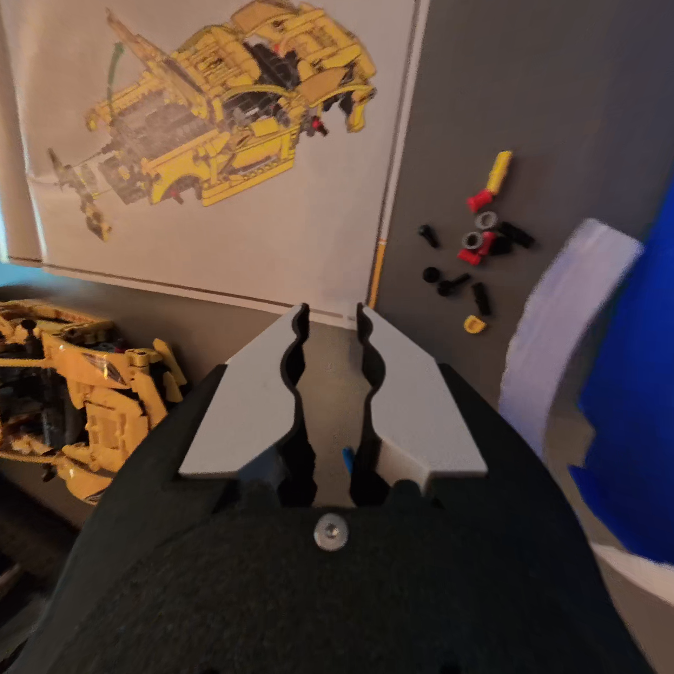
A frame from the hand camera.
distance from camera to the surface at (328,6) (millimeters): 132
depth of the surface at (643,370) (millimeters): 91
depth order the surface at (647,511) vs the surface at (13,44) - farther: surface at (13,44)
